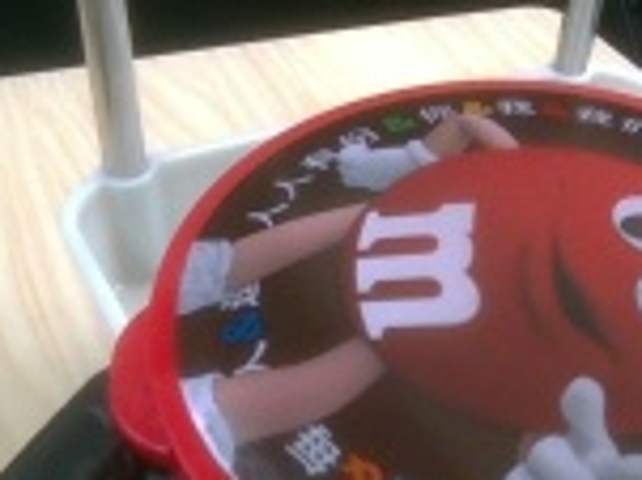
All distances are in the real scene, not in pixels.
Can you estimate how far point (308, 206) is from point (359, 282)? Tell me briefly.
roughly 12 millimeters
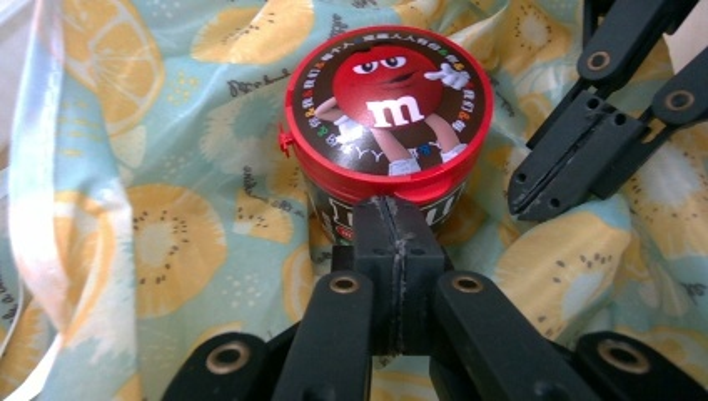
Can you estimate how far point (595, 42) is from point (346, 42)? Tell me briefly.
roughly 74 millimeters
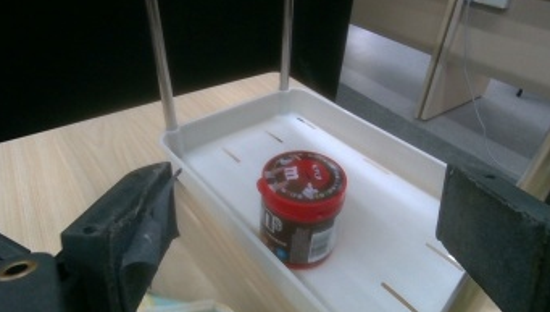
Can you estimate how far point (50, 228) is from point (407, 201)? Tell me briefly.
roughly 370 millimeters
